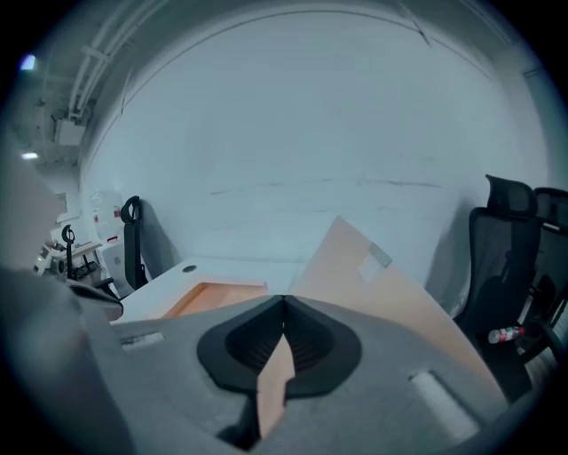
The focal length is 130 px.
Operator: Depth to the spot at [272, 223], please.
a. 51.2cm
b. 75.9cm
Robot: a
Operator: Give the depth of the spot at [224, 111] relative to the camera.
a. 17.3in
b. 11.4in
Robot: a
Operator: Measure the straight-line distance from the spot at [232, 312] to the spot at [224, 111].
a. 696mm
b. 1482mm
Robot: a
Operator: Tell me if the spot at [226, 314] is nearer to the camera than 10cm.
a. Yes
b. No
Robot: a
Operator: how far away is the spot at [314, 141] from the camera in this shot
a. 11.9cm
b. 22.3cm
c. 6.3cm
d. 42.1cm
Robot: d
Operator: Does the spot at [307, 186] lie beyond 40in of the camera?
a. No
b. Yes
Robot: a
